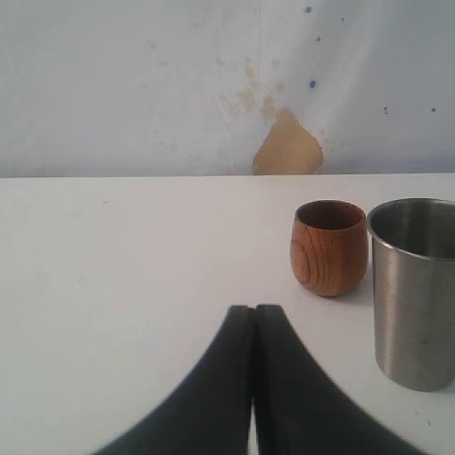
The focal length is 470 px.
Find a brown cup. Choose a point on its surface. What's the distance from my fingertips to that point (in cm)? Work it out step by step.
Where the fingertips would meet: at (253, 331), depth ≈ 12.0 cm
Brown cup: at (329, 246), depth ≈ 40.6 cm
Ahead = object depth - fingertip depth = 40.6 - 12.0 = 28.6 cm
Right of the fingertips ≈ 7.0 cm
Down from the fingertips ≈ 0.3 cm
Total distance = √(ahead² + right² + down²) = √(28.6² + 7.0² + 0.3²) = 29.4 cm
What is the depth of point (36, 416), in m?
0.333
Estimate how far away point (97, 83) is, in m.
0.702
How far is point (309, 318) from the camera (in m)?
0.417
